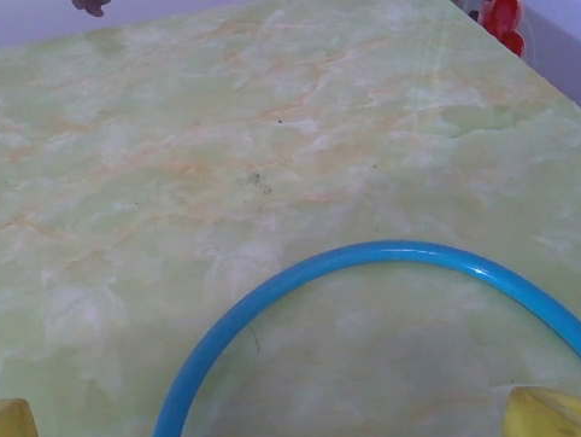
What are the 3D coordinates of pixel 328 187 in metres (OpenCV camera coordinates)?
(0.019, -0.015, 0.238)

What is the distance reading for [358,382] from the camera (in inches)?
6.60

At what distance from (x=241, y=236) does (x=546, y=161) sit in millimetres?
159

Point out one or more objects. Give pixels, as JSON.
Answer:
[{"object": "blue ring", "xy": [260, 297]}]

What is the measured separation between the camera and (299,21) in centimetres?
36.9

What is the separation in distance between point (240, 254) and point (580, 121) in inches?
7.93

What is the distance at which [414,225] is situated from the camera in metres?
0.22

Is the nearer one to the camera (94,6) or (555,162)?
(555,162)

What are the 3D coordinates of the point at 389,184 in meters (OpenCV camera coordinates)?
(0.049, -0.017, 0.238)

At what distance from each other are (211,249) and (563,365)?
0.474 ft

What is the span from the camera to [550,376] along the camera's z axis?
167 mm

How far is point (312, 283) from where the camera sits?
19.8cm

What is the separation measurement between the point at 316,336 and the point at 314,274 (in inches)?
1.04

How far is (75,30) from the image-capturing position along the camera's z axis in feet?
1.30

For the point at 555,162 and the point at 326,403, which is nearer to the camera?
the point at 326,403

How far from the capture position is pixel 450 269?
0.20 m

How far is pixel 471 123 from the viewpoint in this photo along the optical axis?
0.27 metres

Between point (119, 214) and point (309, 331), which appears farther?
point (119, 214)
